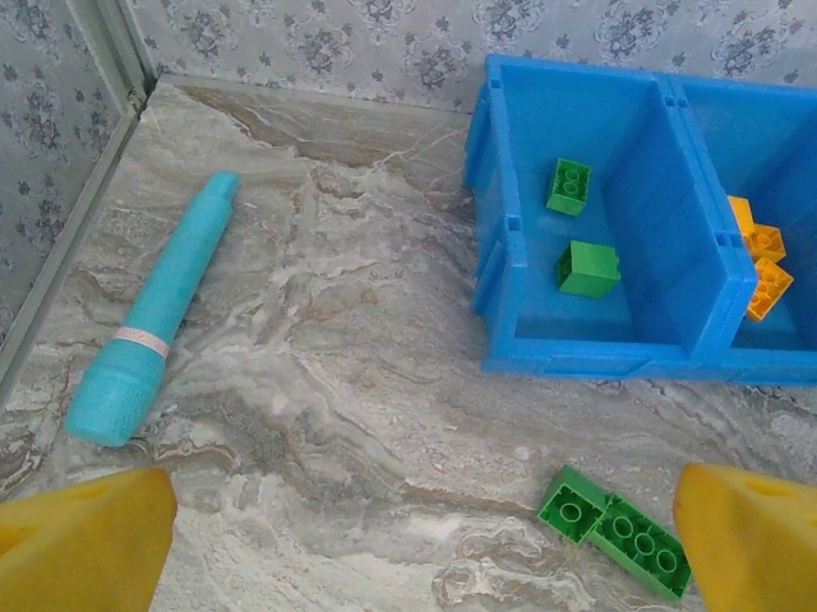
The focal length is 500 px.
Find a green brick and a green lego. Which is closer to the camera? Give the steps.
Green brick: pixel (575, 500), depth ≈ 32.5 cm
Green lego: pixel (589, 267), depth ≈ 40.3 cm
Depths: 32.5 < 40.3
Closer to the camera: green brick
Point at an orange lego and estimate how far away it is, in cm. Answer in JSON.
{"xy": [772, 283], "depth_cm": 42.9}
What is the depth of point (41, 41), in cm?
41.2
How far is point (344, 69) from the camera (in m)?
0.52
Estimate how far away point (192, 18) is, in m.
0.48
